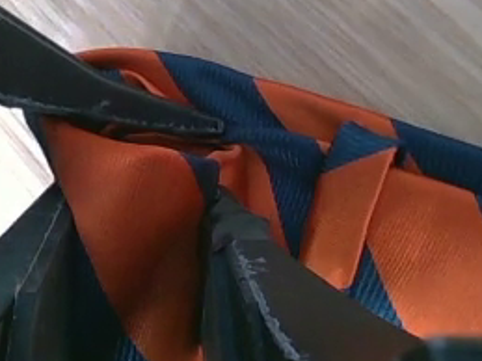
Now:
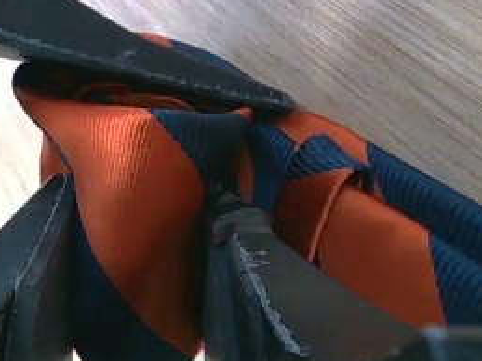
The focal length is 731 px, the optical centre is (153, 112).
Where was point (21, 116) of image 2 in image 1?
out of view
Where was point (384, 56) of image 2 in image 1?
[316, 72]
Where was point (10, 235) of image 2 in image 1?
on the gripper
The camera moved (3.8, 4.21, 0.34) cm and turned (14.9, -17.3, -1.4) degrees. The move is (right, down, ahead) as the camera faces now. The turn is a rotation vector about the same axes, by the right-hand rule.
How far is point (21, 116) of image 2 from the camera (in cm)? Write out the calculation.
In image 1: out of view, so can't triangulate
Estimated depth ≈ 26.7 cm
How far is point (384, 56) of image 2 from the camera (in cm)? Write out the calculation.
In image 1: (316, 72)
Lens distortion: small
With the camera's turn undone = (316, 72) rotated by (-14.9, 17.3, 1.4) degrees = (580, 281)
Shift in y = 281 - 56 = 225 px
Pixels from centre = 281 - 112 = 169 px
Depth = (focal length · move down - pixels from centre · move ahead) / shift = (731 · 4.21 - 169 · 0.34) / 225 = (3077.51 - 57.46) / 225 = 3020.05 / 225 = 13.4 cm
